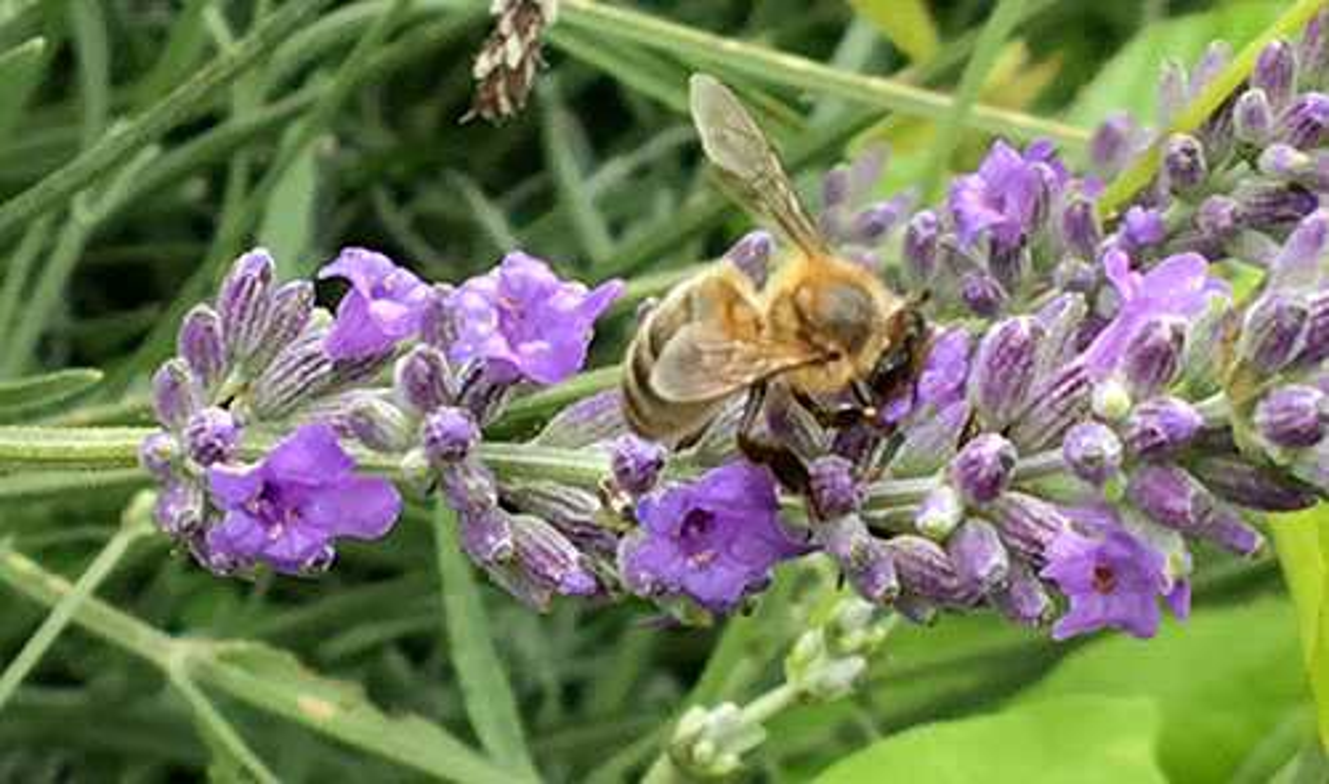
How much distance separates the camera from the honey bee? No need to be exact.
11 centimeters.
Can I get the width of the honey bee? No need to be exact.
1 centimeter.
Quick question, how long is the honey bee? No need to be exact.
2 centimeters.
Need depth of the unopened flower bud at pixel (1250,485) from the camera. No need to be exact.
10 centimeters.
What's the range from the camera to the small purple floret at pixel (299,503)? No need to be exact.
10 centimeters.
